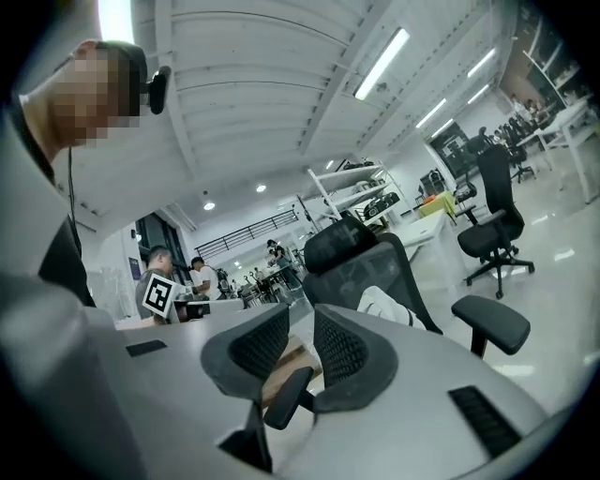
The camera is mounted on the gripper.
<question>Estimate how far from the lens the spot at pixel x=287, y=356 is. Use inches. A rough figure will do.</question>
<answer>59in or so.</answer>
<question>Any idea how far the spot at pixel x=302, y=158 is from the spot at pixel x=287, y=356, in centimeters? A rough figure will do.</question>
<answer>Somewhere around 339cm.</answer>
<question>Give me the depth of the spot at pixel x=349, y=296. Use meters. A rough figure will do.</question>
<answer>Its depth is about 0.66m.</answer>
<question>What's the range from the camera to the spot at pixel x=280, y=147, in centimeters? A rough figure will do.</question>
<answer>Around 241cm.</answer>
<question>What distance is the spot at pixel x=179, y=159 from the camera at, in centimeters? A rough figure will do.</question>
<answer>About 147cm.</answer>
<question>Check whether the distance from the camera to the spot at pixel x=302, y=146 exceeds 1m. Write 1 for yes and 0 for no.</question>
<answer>1</answer>
